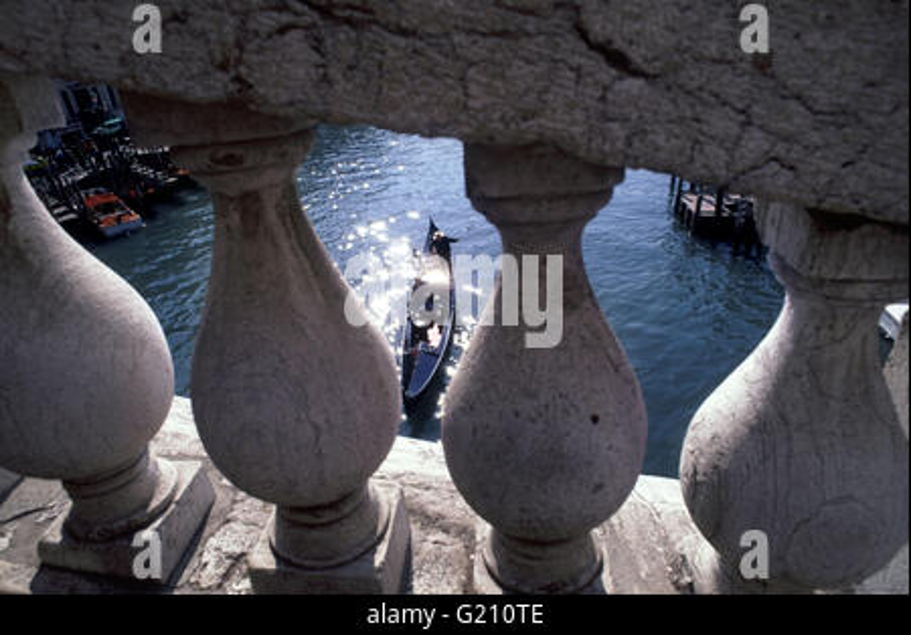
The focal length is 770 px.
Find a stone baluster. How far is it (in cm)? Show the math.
Position in the image: (286, 360)
Edge pixels: (217, 106), (351, 591)
Size in pixels = √((351 - 217)² + (591 - 106)²) = 503 px
Actual size ≈ 65.0 cm
Depth = focal length × actual size / size in pixels = 770 × 65.0 / 503 = 99.5 cm
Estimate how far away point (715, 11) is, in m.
0.712
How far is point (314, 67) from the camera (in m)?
0.779
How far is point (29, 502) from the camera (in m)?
1.405
